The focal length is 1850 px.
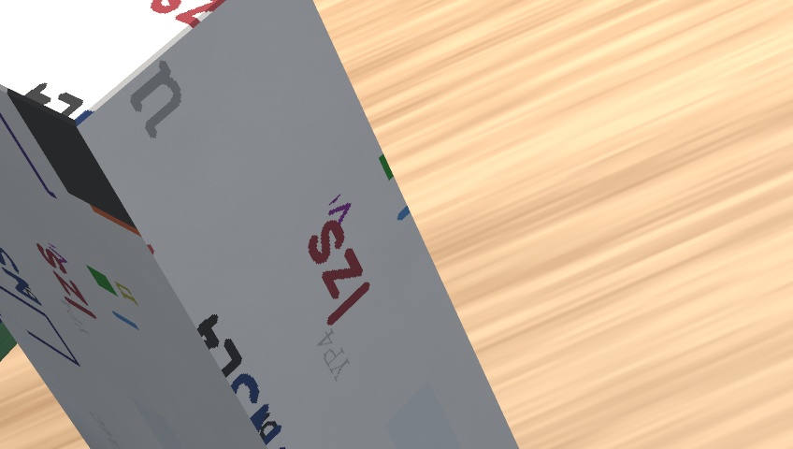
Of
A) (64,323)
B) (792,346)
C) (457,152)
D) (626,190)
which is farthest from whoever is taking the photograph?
(457,152)

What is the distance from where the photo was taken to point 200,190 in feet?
1.27

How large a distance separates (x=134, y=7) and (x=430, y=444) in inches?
5.58

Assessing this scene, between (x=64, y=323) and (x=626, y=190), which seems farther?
(x=626, y=190)

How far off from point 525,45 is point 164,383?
0.27 metres

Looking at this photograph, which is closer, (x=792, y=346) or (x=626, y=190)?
(x=792, y=346)

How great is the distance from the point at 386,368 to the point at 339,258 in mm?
36

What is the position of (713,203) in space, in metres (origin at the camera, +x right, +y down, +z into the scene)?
(0.100, -0.007, 0.581)

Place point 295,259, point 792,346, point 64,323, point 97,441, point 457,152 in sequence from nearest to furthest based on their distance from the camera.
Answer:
point 295,259 < point 64,323 < point 792,346 < point 97,441 < point 457,152

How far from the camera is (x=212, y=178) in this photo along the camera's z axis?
39.0 centimetres

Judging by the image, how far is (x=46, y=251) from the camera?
447 millimetres

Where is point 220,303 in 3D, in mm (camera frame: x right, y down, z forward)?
(-38, 17, 402)

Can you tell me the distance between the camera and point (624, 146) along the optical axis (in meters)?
0.61

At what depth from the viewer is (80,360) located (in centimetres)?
50.2

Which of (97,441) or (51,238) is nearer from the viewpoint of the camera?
(51,238)

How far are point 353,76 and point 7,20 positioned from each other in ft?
1.00

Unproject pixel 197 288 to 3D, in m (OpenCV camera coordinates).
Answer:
(-0.043, 0.014, 0.396)

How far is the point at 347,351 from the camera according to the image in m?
0.43

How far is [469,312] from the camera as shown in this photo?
583mm

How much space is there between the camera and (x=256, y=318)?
1.346 ft

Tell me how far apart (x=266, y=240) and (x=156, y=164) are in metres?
0.04

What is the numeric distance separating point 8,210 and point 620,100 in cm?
25.6

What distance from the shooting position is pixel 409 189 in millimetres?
638
